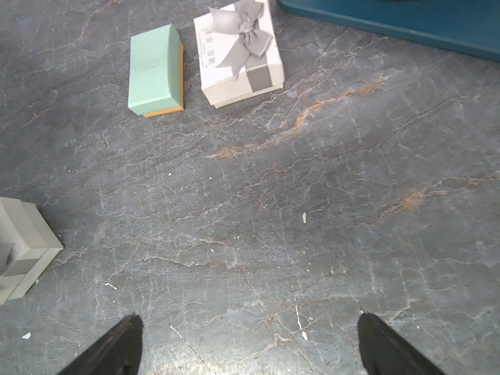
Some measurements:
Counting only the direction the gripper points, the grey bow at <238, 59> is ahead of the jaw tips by 6.3 in.
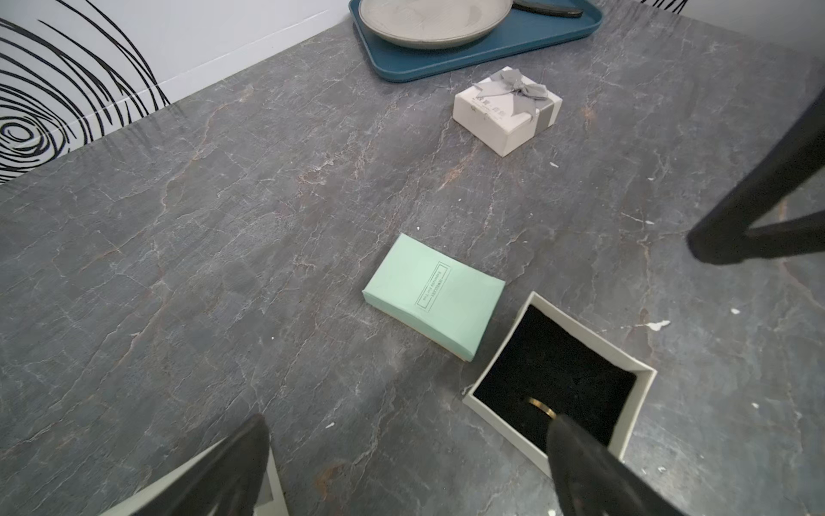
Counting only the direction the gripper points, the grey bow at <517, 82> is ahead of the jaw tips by 10.7 in.
